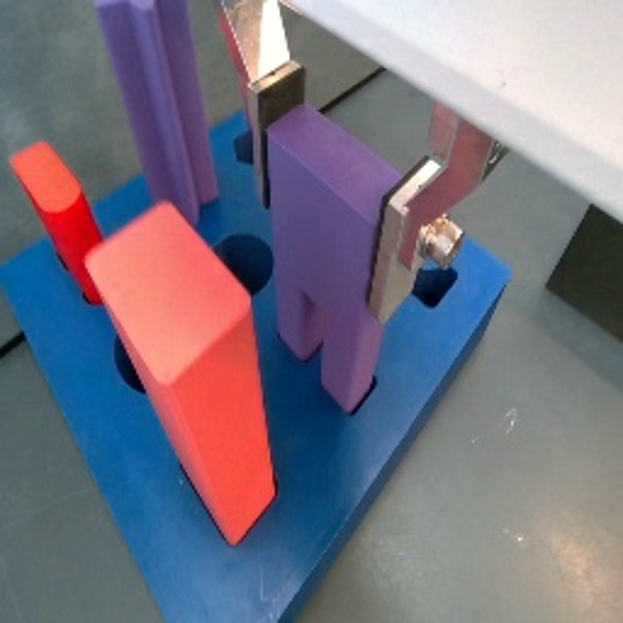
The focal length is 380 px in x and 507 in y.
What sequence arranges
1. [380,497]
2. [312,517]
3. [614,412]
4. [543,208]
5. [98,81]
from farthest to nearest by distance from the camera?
[543,208], [98,81], [614,412], [380,497], [312,517]

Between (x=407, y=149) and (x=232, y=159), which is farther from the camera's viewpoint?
(x=407, y=149)

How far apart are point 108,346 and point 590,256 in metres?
0.313

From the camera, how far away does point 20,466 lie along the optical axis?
0.228 metres

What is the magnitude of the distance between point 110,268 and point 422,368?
6.19 inches

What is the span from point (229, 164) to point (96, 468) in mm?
182

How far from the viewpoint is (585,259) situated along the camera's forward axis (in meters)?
0.264

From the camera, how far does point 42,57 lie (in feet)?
0.890

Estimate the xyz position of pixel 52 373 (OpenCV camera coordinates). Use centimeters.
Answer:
(-13.3, 2.4, 20.0)

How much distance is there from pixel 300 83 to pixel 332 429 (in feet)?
0.384

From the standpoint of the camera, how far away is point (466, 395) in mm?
251

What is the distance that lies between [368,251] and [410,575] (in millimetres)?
142

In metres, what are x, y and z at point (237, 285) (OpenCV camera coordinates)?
(-0.016, -0.005, 0.094)

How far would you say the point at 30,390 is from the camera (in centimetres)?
25.3

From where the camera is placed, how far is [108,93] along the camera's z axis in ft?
0.968

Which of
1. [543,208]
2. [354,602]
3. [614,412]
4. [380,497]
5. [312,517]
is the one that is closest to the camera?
[312,517]

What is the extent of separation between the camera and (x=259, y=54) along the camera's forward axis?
140 millimetres

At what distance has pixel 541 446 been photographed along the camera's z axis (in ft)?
0.768

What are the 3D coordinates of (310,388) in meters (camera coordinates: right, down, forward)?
(0.003, 0.028, 0.196)

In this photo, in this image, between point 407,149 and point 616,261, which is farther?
point 407,149

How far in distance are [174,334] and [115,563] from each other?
0.549 ft

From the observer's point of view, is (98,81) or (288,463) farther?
(98,81)

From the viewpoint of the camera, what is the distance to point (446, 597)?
19.5cm
